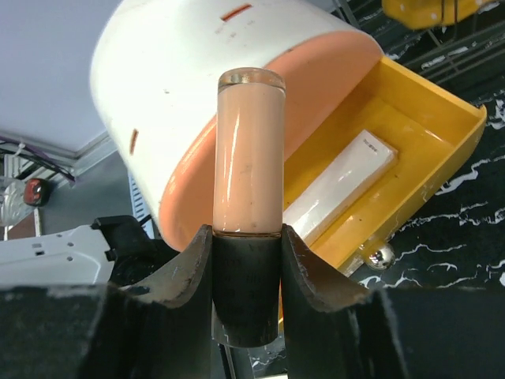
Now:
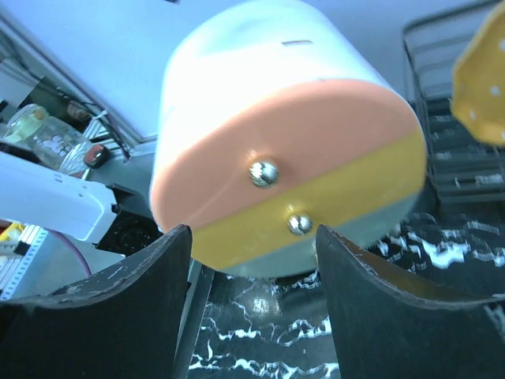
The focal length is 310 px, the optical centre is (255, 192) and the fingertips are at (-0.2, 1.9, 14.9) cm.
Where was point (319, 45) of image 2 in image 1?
[260, 7]
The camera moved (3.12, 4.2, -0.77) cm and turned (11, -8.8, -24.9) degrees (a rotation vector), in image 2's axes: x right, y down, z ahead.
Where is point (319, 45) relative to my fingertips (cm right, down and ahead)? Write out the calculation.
Same point in image 1: (260, 7)
Lens distortion: small
Without the rotation = (260, 7) rotated by (-11, 8.8, 24.9) degrees = (366, 102)
Disparity in y = 102 − 45 = 57 px
Pixels from centre = 102 − 192 = -90 px
Depth = (focal length × move down − pixels from centre × move ahead) ÷ disparity = (310 × 4.2 − (-90) × (-0.77)) ÷ 57 = (1302 − 69.3) ÷ 57 = 1232.7 ÷ 57 = 21.6 cm
Right of the camera ≈ 4.5 cm
Down from the camera ≈ -10.4 cm
Offset = (right, down, depth) − fingertips = (4.5, -10.4, 21.6) − (-0.2, 1.9, 14.9) = (4.7, -12.3, 6.7) cm
Would the fingertips close on that exact spot? no
